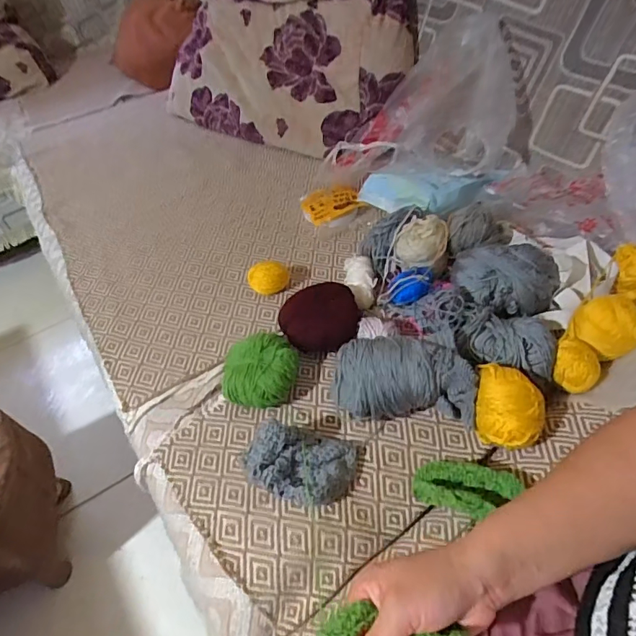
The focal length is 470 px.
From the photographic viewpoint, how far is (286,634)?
43.9 centimetres

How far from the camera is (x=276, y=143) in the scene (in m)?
1.027

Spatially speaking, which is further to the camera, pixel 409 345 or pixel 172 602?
pixel 172 602

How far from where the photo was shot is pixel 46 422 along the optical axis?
3.500 ft

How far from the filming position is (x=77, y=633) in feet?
2.441

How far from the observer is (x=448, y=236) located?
653 millimetres

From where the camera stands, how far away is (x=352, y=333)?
589 mm

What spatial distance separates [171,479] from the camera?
0.519 metres

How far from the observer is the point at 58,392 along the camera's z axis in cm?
109.5

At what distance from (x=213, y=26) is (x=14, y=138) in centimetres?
67.7

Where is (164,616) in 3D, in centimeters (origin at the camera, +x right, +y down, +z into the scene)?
(-24.1, 47.0, 73.5)

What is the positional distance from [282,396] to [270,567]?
0.583 feet

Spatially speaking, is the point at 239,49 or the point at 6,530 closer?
the point at 6,530

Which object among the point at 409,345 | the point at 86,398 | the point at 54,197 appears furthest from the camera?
the point at 86,398

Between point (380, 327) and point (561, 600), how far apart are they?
1.131ft

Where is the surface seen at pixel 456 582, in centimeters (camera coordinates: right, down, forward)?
(8.6, 16.5, 29.1)

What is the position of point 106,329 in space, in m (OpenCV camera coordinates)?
(-0.308, 0.017, 0.679)

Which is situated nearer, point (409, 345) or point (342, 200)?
point (409, 345)

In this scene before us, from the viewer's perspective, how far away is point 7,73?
4.598ft

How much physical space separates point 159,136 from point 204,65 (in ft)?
0.634

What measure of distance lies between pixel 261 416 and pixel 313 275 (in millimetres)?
262

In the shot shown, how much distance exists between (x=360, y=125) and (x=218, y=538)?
0.808 m

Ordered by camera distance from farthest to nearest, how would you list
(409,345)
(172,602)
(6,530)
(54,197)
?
(54,197), (172,602), (6,530), (409,345)
